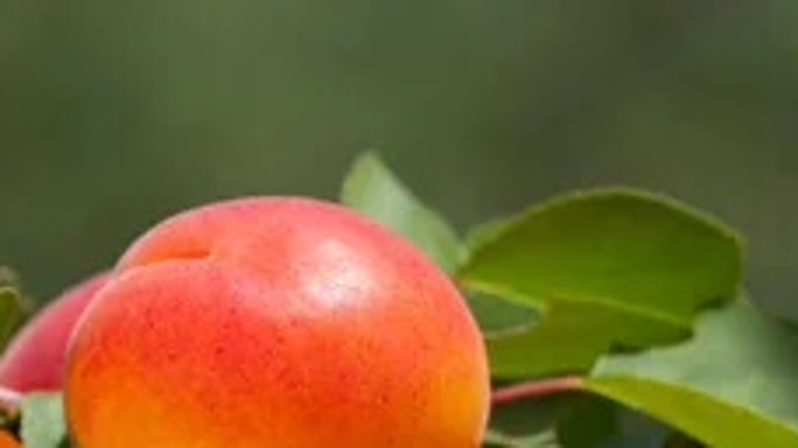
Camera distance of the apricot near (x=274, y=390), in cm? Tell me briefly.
42.5 centimetres.
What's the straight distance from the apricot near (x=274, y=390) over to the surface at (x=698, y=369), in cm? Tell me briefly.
My estimate is 7.7 centimetres.
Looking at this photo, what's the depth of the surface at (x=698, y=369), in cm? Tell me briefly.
Estimated at 48.4 centimetres.
